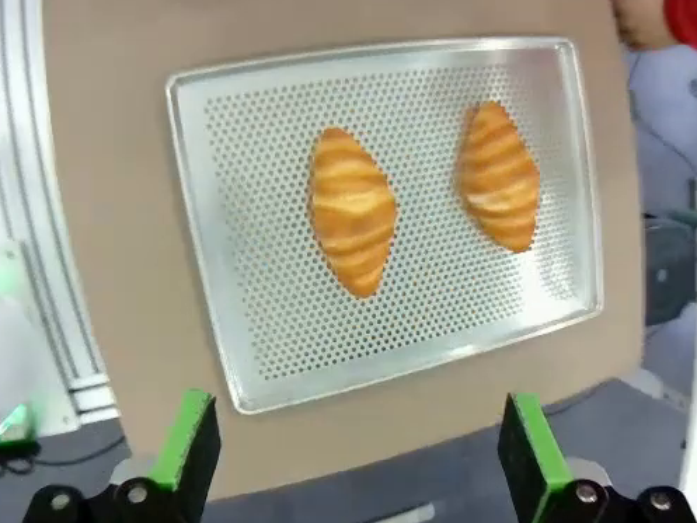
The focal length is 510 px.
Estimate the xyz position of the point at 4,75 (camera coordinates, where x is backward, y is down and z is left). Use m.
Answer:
(-0.472, -0.216, 0.404)

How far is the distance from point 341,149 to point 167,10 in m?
0.200

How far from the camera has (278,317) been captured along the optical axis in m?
0.453

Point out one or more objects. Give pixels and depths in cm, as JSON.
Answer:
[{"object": "tray", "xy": [248, 331], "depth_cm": 44.8}]

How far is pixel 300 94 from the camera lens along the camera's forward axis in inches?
16.79

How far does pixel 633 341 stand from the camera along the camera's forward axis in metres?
0.566

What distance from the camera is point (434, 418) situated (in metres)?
0.511

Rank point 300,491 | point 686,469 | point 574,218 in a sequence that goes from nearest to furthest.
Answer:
1. point 574,218
2. point 686,469
3. point 300,491

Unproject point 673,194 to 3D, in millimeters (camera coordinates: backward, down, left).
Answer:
(-1645, -253, -1231)

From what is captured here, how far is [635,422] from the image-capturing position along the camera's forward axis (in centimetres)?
180.1

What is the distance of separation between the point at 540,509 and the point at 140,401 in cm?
42.3

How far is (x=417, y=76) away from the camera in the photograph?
448 mm

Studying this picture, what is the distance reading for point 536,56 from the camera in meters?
0.472

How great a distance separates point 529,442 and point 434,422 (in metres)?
0.426

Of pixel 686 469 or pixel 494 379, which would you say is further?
pixel 686 469

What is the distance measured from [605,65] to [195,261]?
0.482 metres

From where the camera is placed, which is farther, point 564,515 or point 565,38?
point 565,38

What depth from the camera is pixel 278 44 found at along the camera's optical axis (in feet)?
1.364
